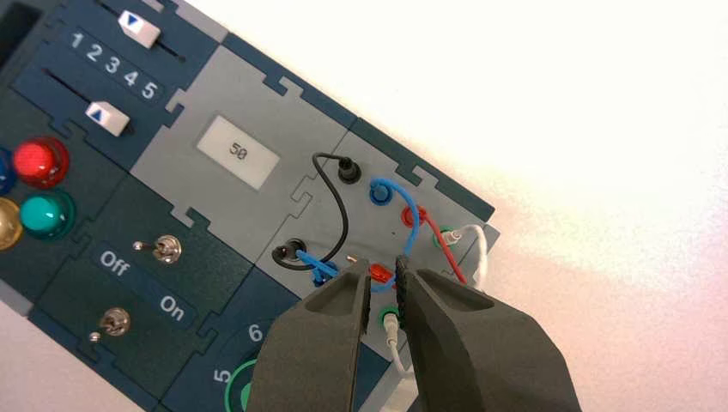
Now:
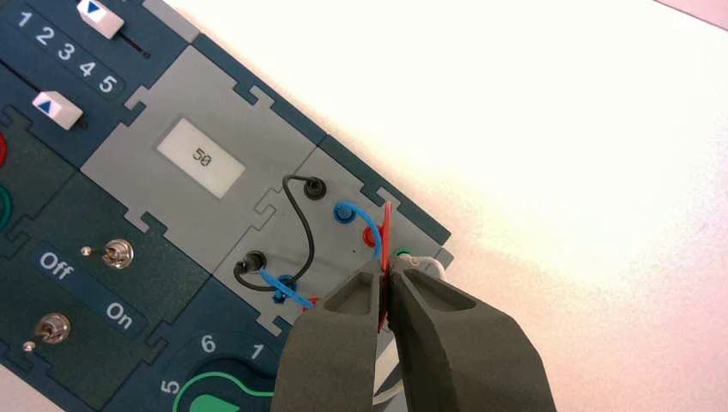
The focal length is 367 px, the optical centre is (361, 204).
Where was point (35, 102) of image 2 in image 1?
[88, 112]
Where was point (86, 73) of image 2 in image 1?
[130, 82]
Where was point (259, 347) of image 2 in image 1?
hidden
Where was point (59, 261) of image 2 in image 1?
[117, 259]
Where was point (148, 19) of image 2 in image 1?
[181, 25]
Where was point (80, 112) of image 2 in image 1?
[127, 118]
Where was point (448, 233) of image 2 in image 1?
[492, 209]
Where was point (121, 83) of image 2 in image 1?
[161, 88]
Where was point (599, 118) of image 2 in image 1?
[655, 79]
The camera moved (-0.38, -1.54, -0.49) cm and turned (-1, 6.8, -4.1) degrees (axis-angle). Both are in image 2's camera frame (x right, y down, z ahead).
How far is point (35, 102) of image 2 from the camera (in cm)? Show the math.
In image 1: (88, 112)
Lens distortion: small
Corrected for the turn = (88, 112) rotated by (1, -6.8, 4.1) degrees = (20, 72)
Parallax in y = 72 - 102 = -30 px
Pixels from centre = 72 - 204 = -132 px
Depth = (focal length * move down - pixels from centre * move ahead) / parallax = (367 * (-1.54) - (-132) * (-0.49)) / (-30) = (-565.18 - 64.68) / (-30) = -629.86 / (-30) = 21.0 cm
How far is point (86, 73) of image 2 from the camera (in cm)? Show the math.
In image 1: (130, 82)
Lens distortion: small
Corrected for the turn = (130, 82) rotated by (1, -6.8, 4.1) degrees = (73, 44)
Parallax in y = 44 - 73 = -29 px
Pixels from centre = 44 - 204 = -160 px
Depth = (focal length * move down - pixels from centre * move ahead) / parallax = (367 * (-1.54) - (-160) * (-0.49)) / (-29) = (-565.18 - 78.4) / (-29) = -643.58 / (-29) = 22.2 cm
